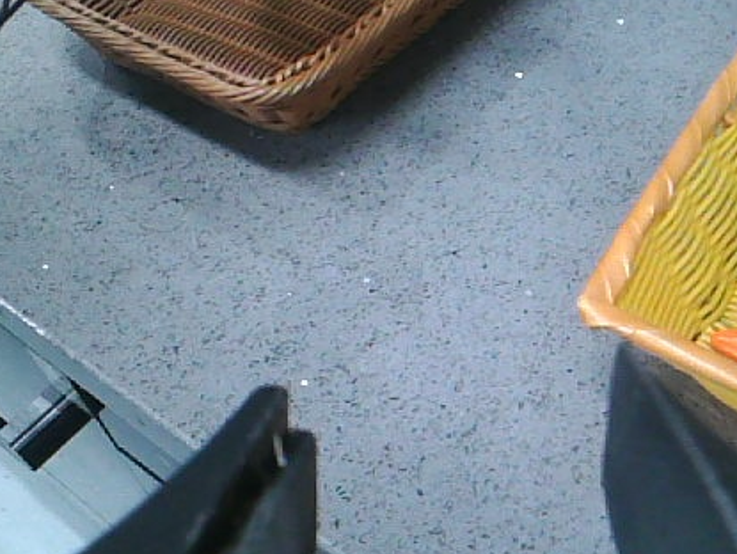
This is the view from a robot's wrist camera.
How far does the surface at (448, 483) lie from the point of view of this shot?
36.2cm
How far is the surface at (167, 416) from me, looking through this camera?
40.2cm
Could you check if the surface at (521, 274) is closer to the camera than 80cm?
Yes
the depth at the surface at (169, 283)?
45.2cm
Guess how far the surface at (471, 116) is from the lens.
50.3cm
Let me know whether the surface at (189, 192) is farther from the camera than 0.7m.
No
